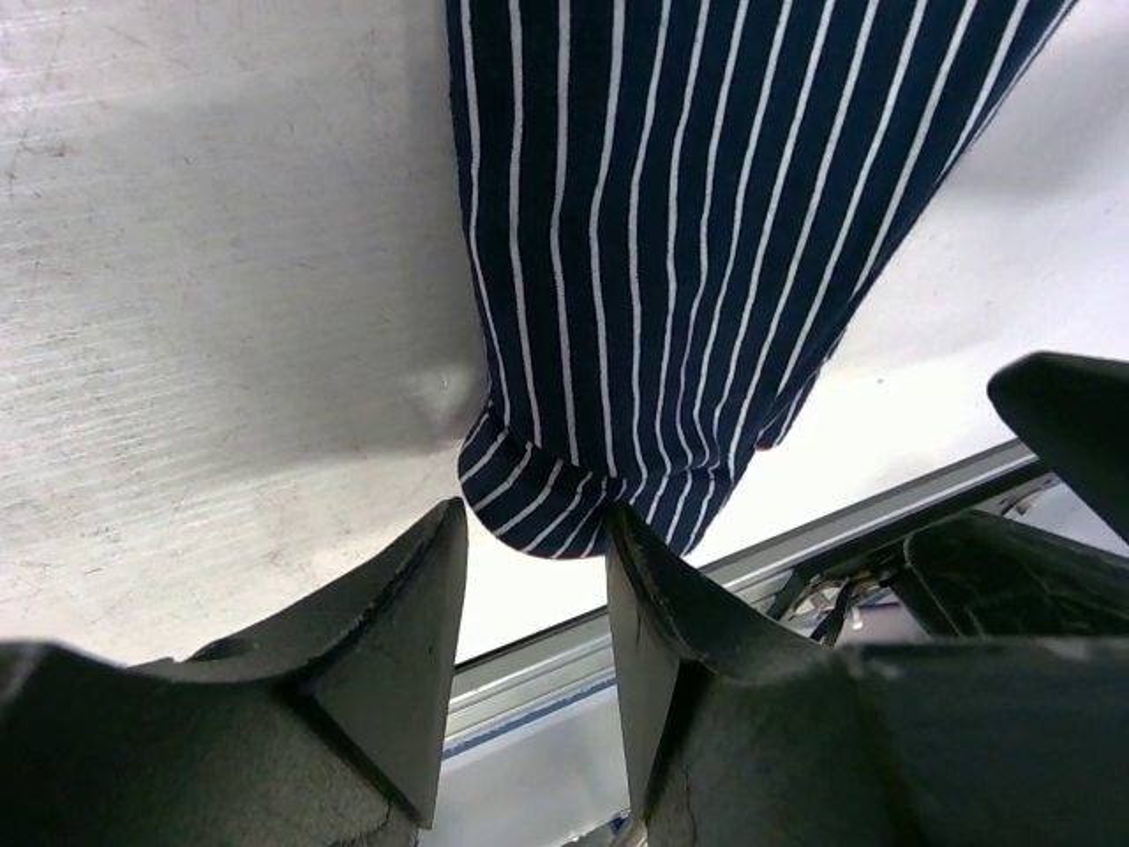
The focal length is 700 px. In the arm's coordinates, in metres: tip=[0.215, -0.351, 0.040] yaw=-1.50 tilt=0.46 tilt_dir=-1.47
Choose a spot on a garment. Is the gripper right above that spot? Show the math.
Garment: pixel (695, 180)
Where the gripper would land: (532, 500)
Offset right in the picture ≈ 0.037 m
Offset up in the picture ≈ 0.063 m
Picture right, in the arm's axes = (cos(yaw), sin(yaw)) = (cos(-1.50), sin(-1.50)) = (0.071, -0.997)
Picture up, in the arm's axes = (-sin(yaw), cos(yaw)) = (0.997, 0.071)
Move = offset right × picture right + offset up × picture up = 0.037 × (0.071, -0.997) + 0.063 × (0.997, 0.071) = (0.065, -0.032) m
Target = tip + move = (0.215, -0.351) + (0.065, -0.032) = (0.280, -0.383) m
Distance to move = √(0.065² + (-0.032)²) = 0.072 m
Lined up (within 0.02 m)? 0.072 ≥ 0.02, so no
